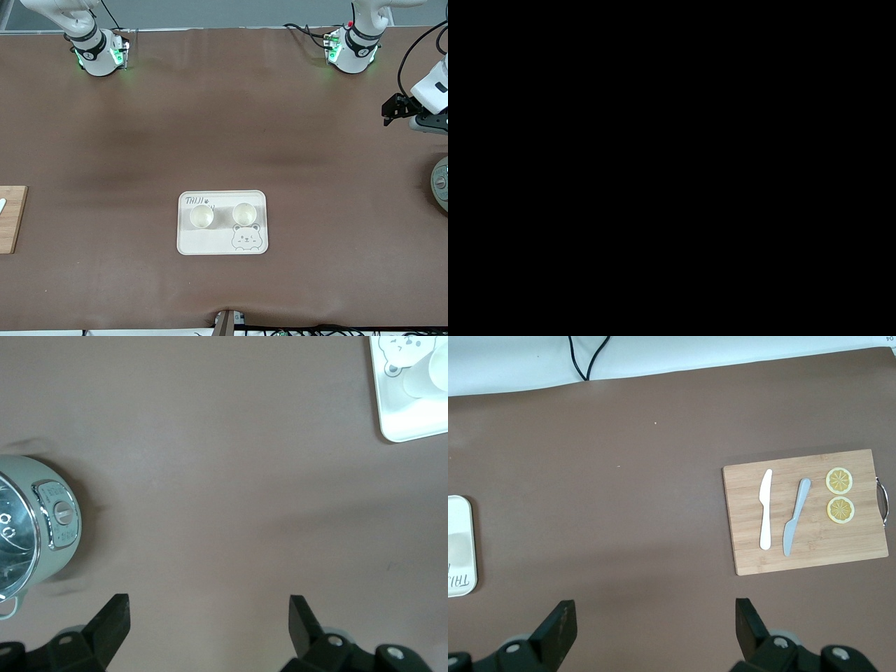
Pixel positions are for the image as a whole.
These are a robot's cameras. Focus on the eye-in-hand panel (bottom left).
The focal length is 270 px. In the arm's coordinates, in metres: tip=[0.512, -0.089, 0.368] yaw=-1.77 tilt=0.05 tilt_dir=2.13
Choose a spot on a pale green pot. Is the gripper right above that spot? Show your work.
Pale green pot: pixel (34, 524)
Spot straight below the gripper: (228, 515)
Gap right in the image ≈ -0.293 m
Gap up in the image ≈ 0.009 m (measured parallel to the ground, though from here the point appears below the landing spot)
Image right, in the arm's axes = (cos(yaw), sin(yaw)) = (cos(-1.77), sin(-1.77)) = (-0.198, -0.980)
Image up, in the arm's axes = (-sin(yaw), cos(yaw)) = (0.980, -0.198)
Move = gap right × image right + gap up × image up = -0.293 × (-0.198, -0.980) + 0.009 × (0.980, -0.198) = (0.067, 0.285) m
Target = tip + move = (0.512, -0.089) + (0.067, 0.285) = (0.579, 0.196) m
Distance to move = √(0.067² + 0.285²) = 0.293 m
Lined up (within 0.02 m)? 0.293 ≥ 0.02, so no
